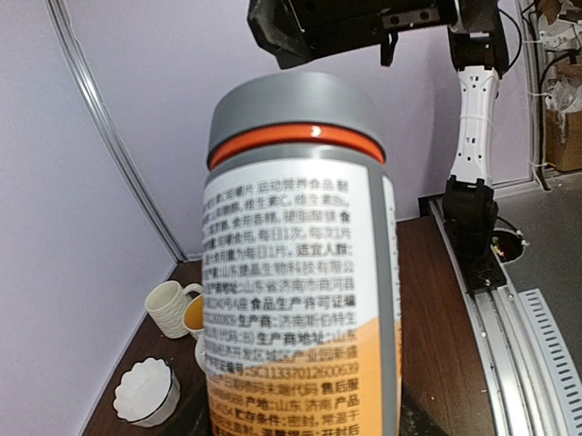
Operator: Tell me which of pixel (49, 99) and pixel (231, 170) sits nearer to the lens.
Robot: Pixel (231, 170)
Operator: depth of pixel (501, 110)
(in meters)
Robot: 0.534 m
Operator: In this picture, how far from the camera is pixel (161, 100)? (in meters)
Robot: 0.641 m
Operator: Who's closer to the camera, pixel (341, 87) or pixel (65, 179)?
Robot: Pixel (341, 87)
